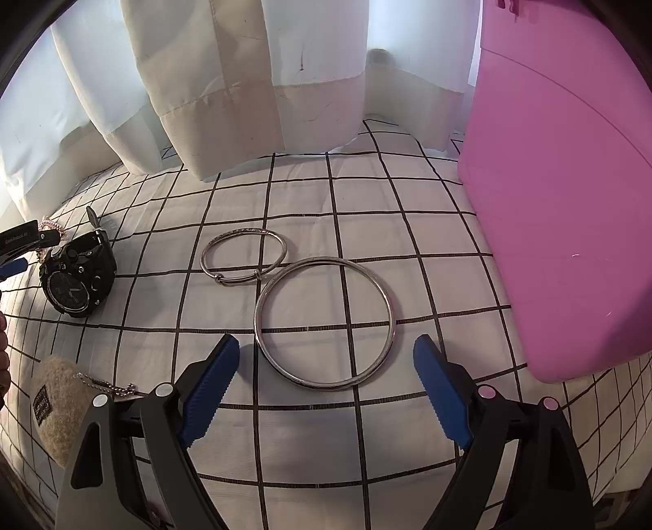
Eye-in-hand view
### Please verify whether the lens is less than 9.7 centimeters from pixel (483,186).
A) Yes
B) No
B

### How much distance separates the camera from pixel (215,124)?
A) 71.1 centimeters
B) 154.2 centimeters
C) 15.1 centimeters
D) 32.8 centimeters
C

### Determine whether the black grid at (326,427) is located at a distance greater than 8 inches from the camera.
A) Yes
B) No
B

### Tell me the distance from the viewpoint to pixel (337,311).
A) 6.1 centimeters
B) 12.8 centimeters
B

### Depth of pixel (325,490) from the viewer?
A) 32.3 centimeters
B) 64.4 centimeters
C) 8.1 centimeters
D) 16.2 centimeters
C

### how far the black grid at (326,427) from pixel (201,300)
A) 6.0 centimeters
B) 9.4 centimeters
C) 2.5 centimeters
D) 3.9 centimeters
B

